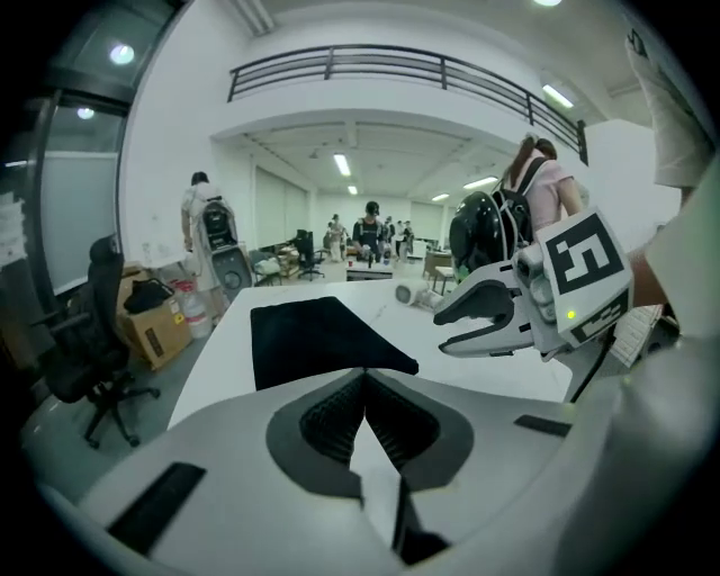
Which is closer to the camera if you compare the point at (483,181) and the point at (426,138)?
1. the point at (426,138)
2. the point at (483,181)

1

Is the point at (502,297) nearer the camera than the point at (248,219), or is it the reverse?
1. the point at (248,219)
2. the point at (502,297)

2

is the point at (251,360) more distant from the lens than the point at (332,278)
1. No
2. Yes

1

